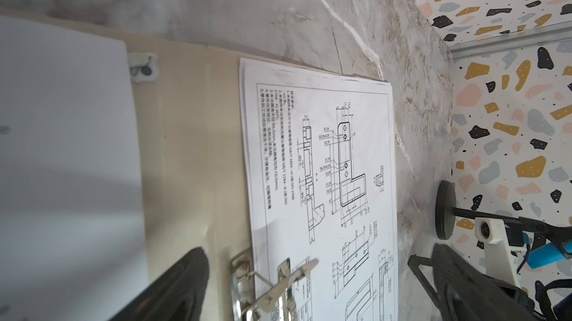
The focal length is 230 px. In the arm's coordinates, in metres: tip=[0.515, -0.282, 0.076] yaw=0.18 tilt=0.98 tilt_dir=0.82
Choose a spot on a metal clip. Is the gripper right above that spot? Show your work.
Metal clip: pixel (270, 301)
Where the gripper would land: (235, 226)
Error right in the image ≈ 0.026 m
Error up in the image ≈ -0.052 m
Image right, in the arm's axes = (cos(yaw), sin(yaw)) = (cos(0.18), sin(0.18)) = (0.984, 0.179)
Image up, in the arm's axes = (-sin(yaw), cos(yaw)) = (-0.179, 0.984)
Move = error right × image right + error up × image up = 0.026 × (0.984, 0.179) + (-0.052) × (-0.179, 0.984) = (0.035, -0.047) m
New position = tip + move = (0.515, -0.282) + (0.035, -0.047) = (0.550, -0.329) m
Distance to move = √(0.035² + (-0.047)²) = 0.059 m
Lined up (within 0.02 m)? 0.059 ≥ 0.02, so no
